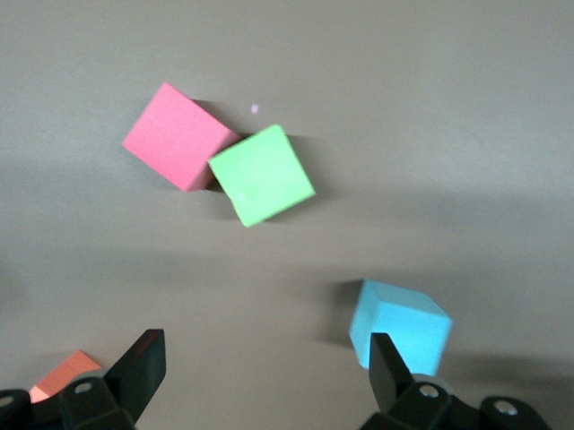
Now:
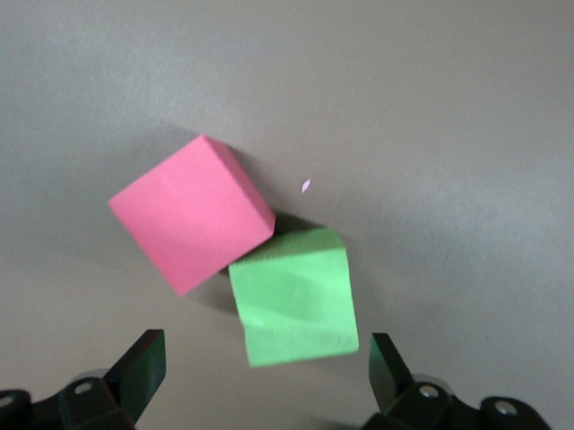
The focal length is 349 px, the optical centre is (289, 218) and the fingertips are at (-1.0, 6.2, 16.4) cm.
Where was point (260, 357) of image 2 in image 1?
[249, 217]
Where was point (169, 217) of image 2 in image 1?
[161, 140]
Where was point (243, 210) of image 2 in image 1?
[207, 122]
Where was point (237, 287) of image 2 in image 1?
[217, 172]
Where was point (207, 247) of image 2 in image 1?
[191, 152]
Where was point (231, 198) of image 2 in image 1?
[197, 117]
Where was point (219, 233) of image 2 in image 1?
[195, 141]
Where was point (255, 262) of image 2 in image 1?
[224, 152]
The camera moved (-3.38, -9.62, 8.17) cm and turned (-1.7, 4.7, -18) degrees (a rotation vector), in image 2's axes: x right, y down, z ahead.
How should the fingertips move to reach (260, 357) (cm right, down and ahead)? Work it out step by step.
Same point in image 1: (249, 217)
Lens distortion: small
With the camera's turn undone = (249, 217) rotated by (1.7, -4.7, 18) degrees = (224, 190)
Shift in y = 190 - 357 = -167 px
Pixels from centre = 190 - 218 = -28 px
Depth = (focal length · move down - pixels from centre · move ahead) / shift = (349 · (-9.62) - (-28) · 8.17) / (-167) = (-3357.38 - (-228.76)) / (-167) = -3128.62 / (-167) = 18.7 cm
Right of the camera = (x - centre x) · depth / focal length = (260 - 289) · 18.7 / 349 = -1.6 cm
Down from the camera = (y - centre y) · depth / focal length = (357 - 218) · 18.7 / 349 = 7.4 cm
From the fingertips = (right, down, depth) - fingertips = (-1.6, 7.4, 18.7) - (-1.0, 6.2, 16.4) = (-0.6, 1.2, 2.3) cm
Would closing now pinch that exact spot? no
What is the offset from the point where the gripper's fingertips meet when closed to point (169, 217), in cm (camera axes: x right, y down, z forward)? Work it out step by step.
Same point in image 1: (161, 140)
Lens distortion: small
With the camera's turn undone = (161, 140) rotated by (1.7, -4.7, 18) degrees = (160, 85)
Shift in y = 85 - 217 = -132 px
Pixels from centre = 85 - 218 = -133 px
Depth = (focal length · move down - pixels from centre · move ahead) / shift = (349 · (-9.62) - (-133) · 8.17) / (-132) = (-3357.38 - (-1086.61)) / (-132) = -2270.77 / (-132) = 17.2 cm
Right of the camera = (x - centre x) · depth / focal length = (169 - 289) · 17.2 / 349 = -5.9 cm
Down from the camera = (y - centre y) · depth / focal length = (217 - 218) · 17.2 / 349 = 0.0 cm
From the fingertips = (right, down, depth) - fingertips = (-5.9, 0.0, 17.2) - (-1.0, 6.2, 16.4) = (-4.9, -6.2, 0.8) cm
Would closing now pinch that exact spot? no
